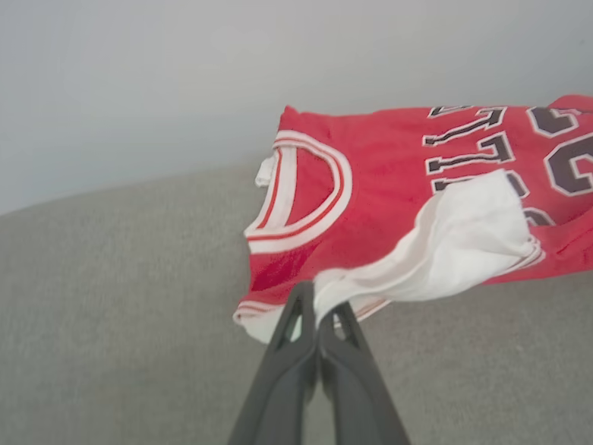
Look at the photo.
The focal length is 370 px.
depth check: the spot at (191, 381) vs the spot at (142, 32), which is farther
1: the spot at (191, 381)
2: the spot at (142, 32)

2

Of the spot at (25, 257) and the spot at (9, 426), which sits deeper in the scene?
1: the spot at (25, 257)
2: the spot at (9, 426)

1

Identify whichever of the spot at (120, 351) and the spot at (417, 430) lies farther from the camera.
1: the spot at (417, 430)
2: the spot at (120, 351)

2

